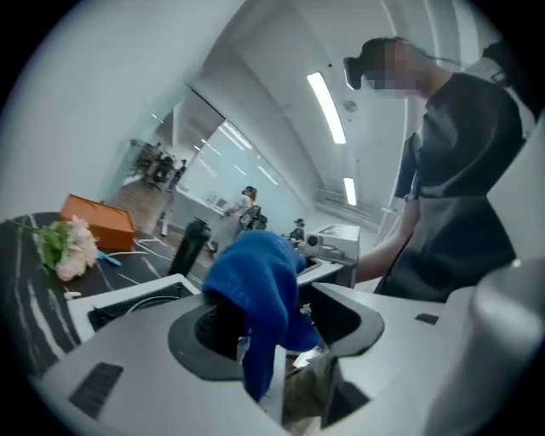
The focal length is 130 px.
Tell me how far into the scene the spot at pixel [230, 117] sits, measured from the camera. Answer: 2.16 m
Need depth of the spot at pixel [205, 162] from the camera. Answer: 2.31 m
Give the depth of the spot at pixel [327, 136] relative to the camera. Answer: 2.48 m
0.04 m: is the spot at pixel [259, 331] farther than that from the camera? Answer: yes
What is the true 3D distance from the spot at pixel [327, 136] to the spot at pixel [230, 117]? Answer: 2.13 m
